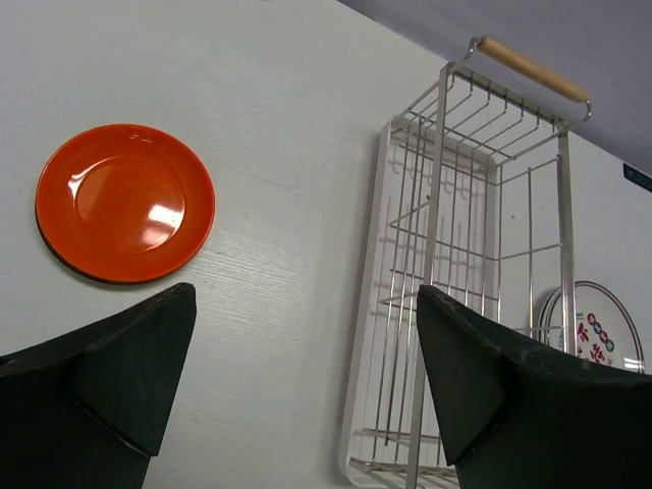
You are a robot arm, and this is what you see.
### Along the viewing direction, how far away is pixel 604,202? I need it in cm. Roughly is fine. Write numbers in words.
Seventy centimetres

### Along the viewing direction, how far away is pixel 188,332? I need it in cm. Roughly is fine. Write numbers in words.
Fourteen centimetres

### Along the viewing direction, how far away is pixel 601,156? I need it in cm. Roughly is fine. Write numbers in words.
Seventy-three centimetres

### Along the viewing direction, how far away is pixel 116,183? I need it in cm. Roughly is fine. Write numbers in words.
Thirty-nine centimetres

